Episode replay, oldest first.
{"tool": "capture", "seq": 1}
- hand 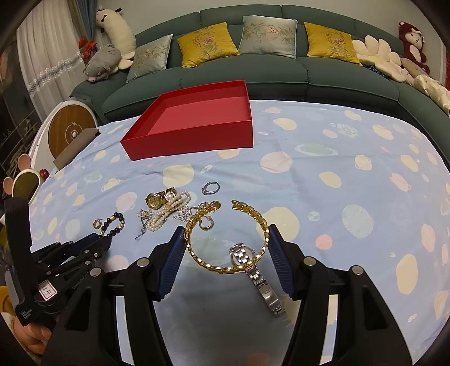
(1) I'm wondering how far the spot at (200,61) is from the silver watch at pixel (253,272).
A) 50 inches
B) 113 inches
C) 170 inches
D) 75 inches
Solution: A
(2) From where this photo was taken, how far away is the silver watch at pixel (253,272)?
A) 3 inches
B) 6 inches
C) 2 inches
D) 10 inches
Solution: B
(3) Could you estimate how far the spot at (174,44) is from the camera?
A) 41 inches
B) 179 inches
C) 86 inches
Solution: A
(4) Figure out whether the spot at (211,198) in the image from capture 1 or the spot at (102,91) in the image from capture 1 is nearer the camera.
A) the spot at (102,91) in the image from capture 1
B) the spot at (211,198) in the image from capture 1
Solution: B
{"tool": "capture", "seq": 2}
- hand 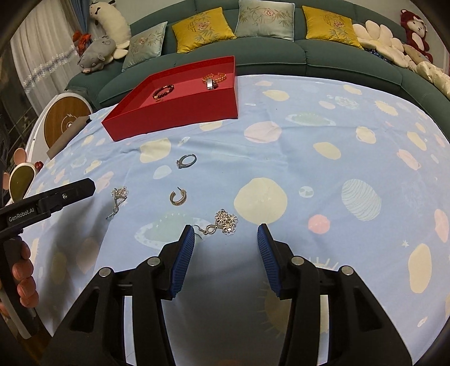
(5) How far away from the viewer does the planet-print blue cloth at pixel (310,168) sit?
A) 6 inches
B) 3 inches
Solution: A
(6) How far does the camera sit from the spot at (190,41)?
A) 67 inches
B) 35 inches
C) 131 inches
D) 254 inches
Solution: B
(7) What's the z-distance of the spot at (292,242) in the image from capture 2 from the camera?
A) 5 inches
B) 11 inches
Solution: A
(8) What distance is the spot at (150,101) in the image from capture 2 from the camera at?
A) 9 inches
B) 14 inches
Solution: B
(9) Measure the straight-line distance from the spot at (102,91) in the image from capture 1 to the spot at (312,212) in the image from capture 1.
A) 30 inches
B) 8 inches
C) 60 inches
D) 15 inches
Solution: C
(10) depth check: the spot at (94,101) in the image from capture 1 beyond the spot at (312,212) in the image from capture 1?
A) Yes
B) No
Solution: A
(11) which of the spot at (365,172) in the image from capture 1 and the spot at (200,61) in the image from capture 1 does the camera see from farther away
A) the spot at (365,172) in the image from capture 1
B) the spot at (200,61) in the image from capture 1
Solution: B
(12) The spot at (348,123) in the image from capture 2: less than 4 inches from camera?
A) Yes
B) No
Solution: B
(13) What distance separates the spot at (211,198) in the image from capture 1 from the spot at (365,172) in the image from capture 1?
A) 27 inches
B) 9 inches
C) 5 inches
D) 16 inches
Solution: B
